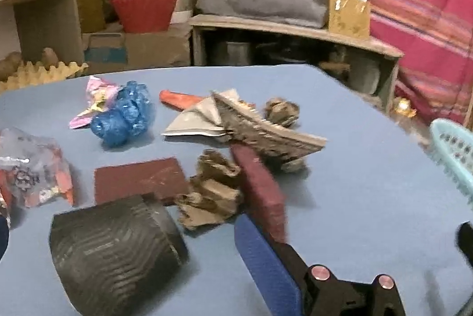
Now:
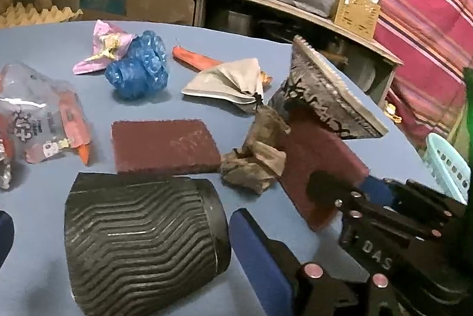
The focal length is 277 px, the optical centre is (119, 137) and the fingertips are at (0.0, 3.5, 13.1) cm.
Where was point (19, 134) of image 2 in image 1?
[20, 185]
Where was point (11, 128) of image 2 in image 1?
[12, 180]
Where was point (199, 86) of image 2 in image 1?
[179, 125]
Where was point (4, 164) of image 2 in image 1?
[6, 210]
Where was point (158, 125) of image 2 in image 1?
[134, 167]
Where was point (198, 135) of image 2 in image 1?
[169, 172]
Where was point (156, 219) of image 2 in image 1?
[117, 232]
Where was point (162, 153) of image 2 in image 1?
[135, 190]
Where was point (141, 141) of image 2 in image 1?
[118, 182]
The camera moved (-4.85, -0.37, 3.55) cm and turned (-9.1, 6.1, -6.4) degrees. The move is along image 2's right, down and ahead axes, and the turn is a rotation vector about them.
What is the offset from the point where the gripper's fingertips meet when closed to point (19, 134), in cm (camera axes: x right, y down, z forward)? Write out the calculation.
Same point in image 1: (20, 185)
Lens distortion: too large to triangulate
Estimated depth ~ 20.0 cm
Right of the camera ~ -7.6 cm
Down from the camera ~ -0.2 cm
From the fingertips = (right, down, depth) - fingertips = (-7.6, -0.2, 20.0) - (0.0, 3.5, 13.1) = (-7.6, -3.7, 6.9) cm
Between the fingers? no
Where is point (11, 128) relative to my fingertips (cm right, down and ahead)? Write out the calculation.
Same point in image 1: (12, 180)
Lens distortion: too large to triangulate
Estimated depth ~ 19.1 cm
Right of the camera ~ -7.9 cm
Down from the camera ~ -0.7 cm
From the fingertips = (right, down, depth) - fingertips = (-7.9, -0.7, 19.1) - (0.0, 3.5, 13.1) = (-7.9, -4.2, 6.0) cm
Between the fingers? no
